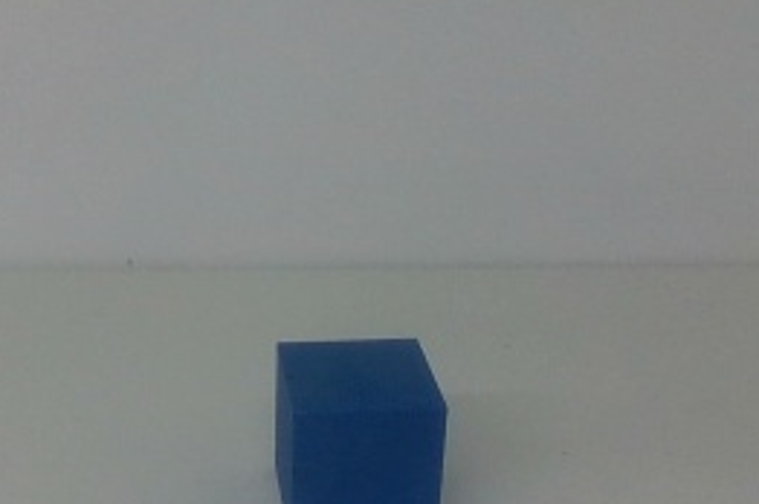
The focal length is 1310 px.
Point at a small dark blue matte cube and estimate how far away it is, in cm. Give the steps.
Pixel: (360, 406)
Edge pixels: (276, 441), (444, 441)
Apparent span = 444 - 276 = 168 px
True span ~ 5.4 cm
Depth = focal length * true span / apparent span = 1310 * 5.4 / 168 = 42.1 cm
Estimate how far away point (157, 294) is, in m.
0.63
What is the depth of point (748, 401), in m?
0.53
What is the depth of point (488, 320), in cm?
59.8
